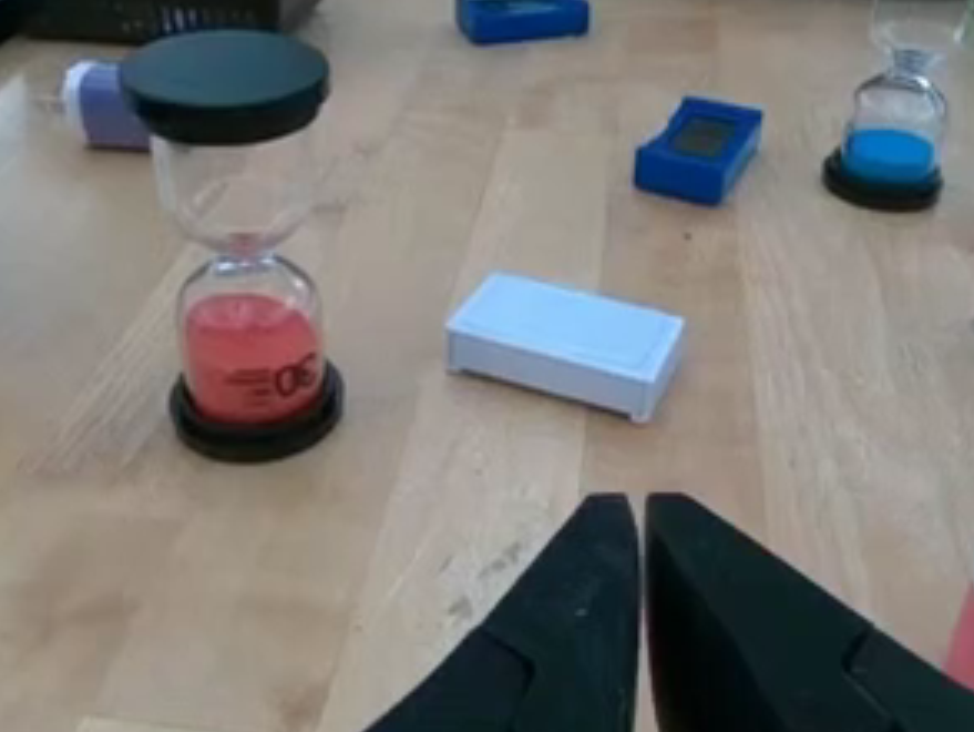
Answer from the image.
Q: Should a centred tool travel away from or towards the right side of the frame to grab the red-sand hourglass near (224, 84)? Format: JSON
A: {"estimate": "away from"}
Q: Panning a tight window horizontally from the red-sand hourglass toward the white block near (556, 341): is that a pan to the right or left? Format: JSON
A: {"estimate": "right"}
